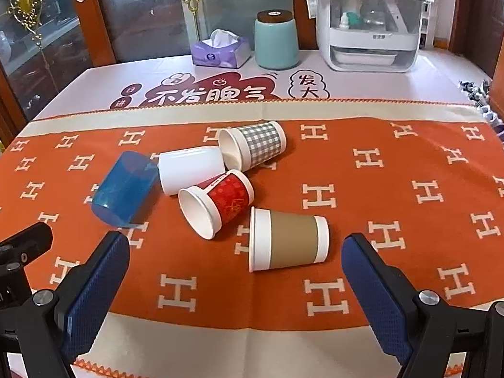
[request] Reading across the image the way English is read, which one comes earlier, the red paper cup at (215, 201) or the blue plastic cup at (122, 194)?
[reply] the blue plastic cup
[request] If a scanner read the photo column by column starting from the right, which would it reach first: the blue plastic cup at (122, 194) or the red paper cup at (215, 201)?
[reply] the red paper cup
